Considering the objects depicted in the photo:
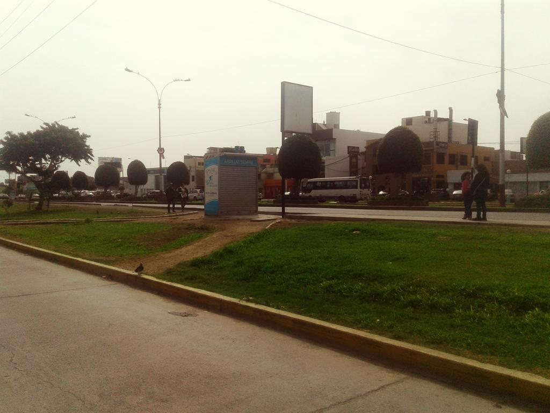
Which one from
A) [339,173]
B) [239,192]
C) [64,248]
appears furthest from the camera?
[339,173]

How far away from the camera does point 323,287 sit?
25.5 ft

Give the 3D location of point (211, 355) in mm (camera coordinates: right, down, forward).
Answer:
(-695, 1623, 5555)

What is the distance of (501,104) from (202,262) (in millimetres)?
23608

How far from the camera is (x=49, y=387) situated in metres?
4.53

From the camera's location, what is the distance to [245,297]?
774 cm

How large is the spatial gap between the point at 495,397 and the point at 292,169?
150ft

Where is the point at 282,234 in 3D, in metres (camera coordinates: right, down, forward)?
(0.17, 0.67, 12.16)

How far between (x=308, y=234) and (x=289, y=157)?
38.3m

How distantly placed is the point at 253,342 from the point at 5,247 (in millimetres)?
14601

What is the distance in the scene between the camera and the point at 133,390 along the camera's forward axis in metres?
4.49

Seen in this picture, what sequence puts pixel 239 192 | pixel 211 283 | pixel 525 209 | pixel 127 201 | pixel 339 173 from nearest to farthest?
pixel 211 283
pixel 239 192
pixel 525 209
pixel 127 201
pixel 339 173

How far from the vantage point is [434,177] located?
61.2 meters

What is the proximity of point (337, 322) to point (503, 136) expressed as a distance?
25.7 metres

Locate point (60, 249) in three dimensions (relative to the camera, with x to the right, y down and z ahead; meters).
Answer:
(-6.27, 1.25, 14.90)

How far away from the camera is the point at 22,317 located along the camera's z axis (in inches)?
286

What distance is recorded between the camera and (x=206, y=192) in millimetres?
18953

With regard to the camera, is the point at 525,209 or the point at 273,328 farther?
the point at 525,209

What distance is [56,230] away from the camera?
2020 centimetres

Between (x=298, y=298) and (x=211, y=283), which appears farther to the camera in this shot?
(x=211, y=283)

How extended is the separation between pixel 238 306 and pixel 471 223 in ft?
25.5

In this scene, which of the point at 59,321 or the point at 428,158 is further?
the point at 428,158

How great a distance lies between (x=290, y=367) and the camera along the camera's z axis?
16.9 ft
